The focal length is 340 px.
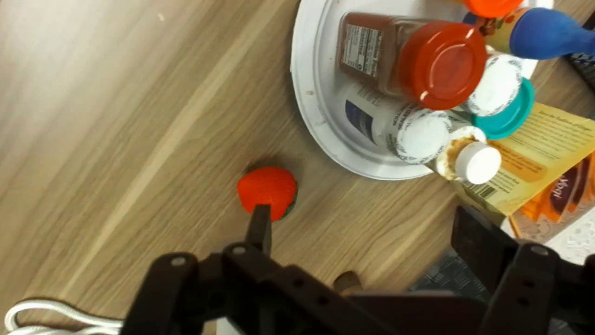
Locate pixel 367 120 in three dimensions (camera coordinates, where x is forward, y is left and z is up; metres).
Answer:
(0.240, -0.048, 0.034)

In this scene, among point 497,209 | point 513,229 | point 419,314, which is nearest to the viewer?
point 419,314

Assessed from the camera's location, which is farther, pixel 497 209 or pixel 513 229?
pixel 513 229

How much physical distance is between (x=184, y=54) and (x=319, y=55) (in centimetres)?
9.5

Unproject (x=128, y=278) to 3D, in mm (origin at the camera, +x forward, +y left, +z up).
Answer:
(306, 152, -98)

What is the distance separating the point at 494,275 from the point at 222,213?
0.223 meters

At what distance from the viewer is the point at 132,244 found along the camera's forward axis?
29.1cm

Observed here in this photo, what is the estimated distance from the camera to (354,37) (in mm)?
232

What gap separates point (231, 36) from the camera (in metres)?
0.239

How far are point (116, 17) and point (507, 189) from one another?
12.78 inches

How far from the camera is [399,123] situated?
211 millimetres

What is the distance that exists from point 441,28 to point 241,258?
0.142 m

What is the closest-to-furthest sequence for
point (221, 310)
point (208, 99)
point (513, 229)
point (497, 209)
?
point (221, 310) → point (208, 99) → point (497, 209) → point (513, 229)

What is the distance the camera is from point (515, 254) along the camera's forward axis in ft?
0.375

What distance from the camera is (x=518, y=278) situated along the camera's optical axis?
93 millimetres

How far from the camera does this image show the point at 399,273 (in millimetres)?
403

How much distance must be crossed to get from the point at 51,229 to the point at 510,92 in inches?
13.55

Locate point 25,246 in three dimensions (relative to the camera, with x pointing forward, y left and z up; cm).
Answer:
(26.7, 21.4, -6.0)

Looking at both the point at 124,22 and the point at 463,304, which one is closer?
the point at 463,304

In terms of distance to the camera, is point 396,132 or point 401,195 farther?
point 401,195

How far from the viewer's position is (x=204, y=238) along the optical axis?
1.011 ft

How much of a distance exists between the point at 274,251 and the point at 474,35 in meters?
0.250

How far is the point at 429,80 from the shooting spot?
171 mm
